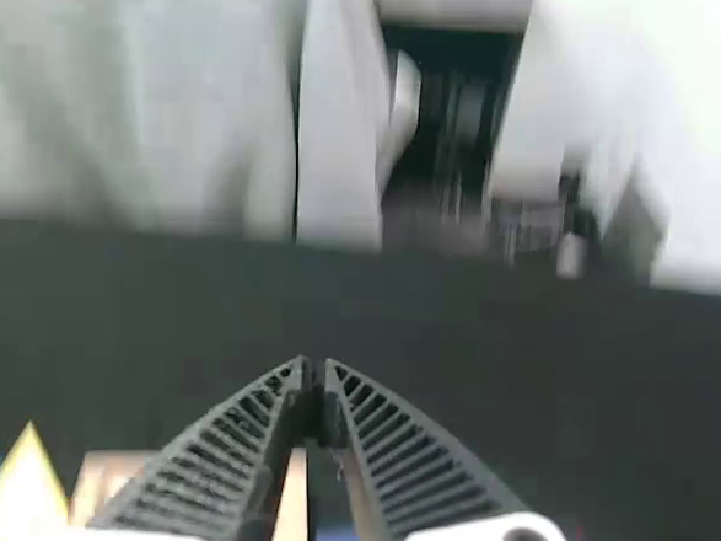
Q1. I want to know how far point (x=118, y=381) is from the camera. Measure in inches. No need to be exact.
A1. About 13in

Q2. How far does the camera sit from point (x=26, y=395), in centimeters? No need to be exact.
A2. About 33cm

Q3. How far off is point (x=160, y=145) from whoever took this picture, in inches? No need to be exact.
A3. About 21in

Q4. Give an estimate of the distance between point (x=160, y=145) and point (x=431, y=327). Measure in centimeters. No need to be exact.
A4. About 33cm

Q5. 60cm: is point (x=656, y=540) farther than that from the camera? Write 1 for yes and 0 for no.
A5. 0

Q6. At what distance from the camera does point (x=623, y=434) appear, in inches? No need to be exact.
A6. About 13in

